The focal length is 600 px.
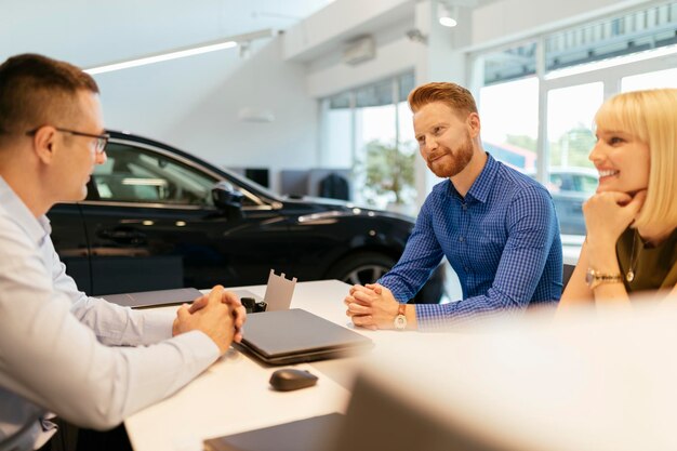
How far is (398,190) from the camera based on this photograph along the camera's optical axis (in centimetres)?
778

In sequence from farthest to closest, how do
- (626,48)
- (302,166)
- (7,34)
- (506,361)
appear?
(302,166) → (7,34) → (626,48) → (506,361)

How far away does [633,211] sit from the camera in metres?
1.33

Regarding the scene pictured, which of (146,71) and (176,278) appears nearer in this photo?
(176,278)

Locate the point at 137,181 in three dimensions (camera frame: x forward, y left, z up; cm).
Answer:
(345, 116, 26)

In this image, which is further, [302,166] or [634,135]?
[302,166]

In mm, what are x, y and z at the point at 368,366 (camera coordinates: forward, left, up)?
(575, -29, -135)

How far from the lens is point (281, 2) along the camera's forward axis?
401 inches

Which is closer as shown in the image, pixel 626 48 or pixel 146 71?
pixel 626 48

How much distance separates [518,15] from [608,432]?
6035 mm

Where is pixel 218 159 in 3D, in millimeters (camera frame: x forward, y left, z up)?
(9867, 1971, 1088)

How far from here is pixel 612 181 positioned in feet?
4.46

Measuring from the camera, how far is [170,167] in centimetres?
350

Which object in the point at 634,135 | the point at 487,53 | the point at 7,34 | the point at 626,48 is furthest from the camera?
the point at 7,34

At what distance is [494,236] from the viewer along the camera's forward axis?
1842 mm

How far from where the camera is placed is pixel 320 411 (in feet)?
3.39

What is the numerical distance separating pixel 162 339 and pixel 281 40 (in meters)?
9.51

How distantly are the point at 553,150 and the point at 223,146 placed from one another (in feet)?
18.4

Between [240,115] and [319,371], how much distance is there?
309 inches

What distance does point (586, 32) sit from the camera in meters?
5.63

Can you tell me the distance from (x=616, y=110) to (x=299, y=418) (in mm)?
934

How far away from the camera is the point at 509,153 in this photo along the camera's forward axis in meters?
6.75

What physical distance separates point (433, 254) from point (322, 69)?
8.38 meters
